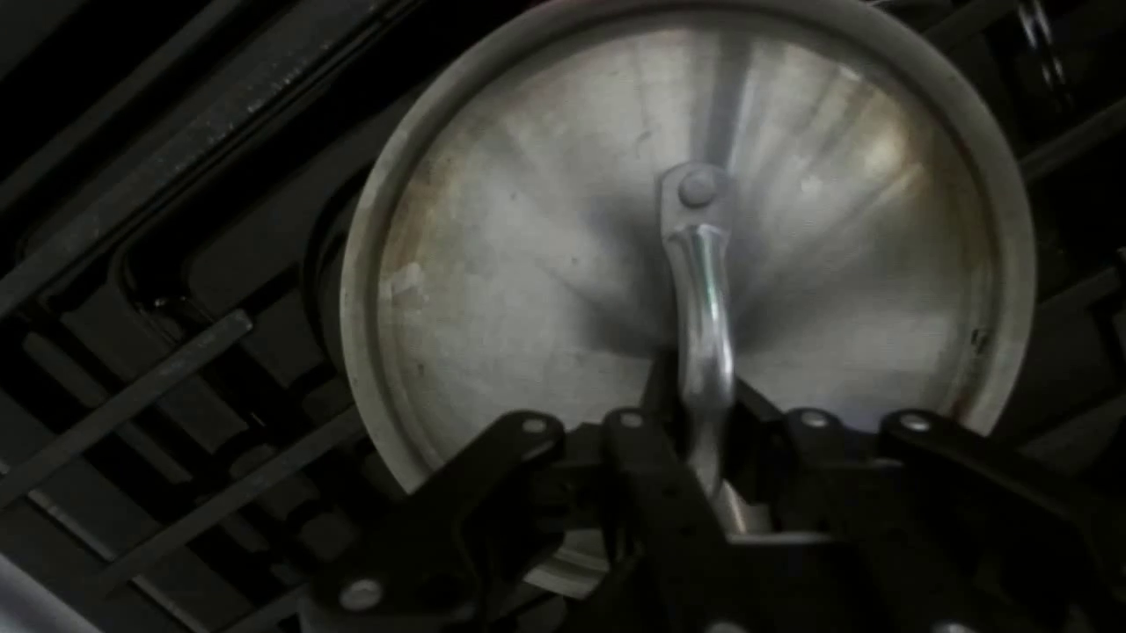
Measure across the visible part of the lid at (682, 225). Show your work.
True size: about 17.3 cm
Opposite edges: (345, 259), (1023, 191)
Size in pixels = sqrt((1023 - 345)^2 + (259 - 191)^2) = 681 px
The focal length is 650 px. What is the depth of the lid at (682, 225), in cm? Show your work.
Distance = focal length * true size / size in pixels = 650 * 17.3 / 681 = 16.5 cm
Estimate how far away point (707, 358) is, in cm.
14.7
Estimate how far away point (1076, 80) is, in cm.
20.2
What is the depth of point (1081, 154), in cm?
19.9
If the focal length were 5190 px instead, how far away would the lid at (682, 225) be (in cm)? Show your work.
Distance = focal length * true size / size in pixels = 5190 * 17.3 / 681 = 131.8 cm
